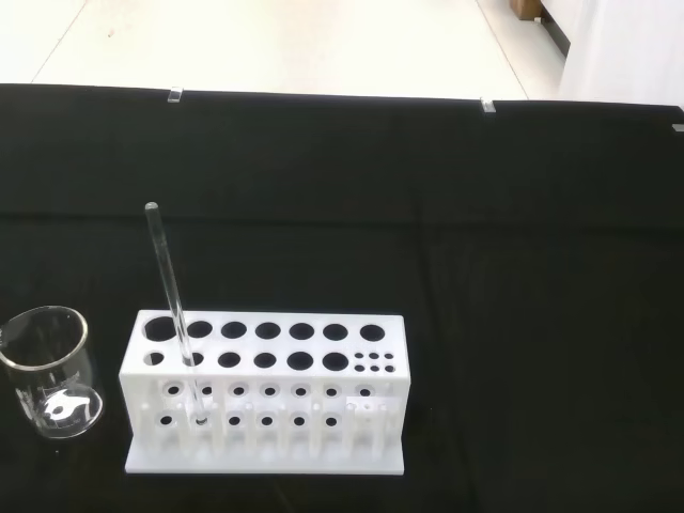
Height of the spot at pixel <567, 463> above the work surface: 0 in
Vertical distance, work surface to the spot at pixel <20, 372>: 3 in
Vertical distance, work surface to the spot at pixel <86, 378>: 2 in
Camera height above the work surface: 20 in
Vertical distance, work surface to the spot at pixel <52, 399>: 2 in
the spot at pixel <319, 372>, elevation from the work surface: 3 in
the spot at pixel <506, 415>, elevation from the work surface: 0 in
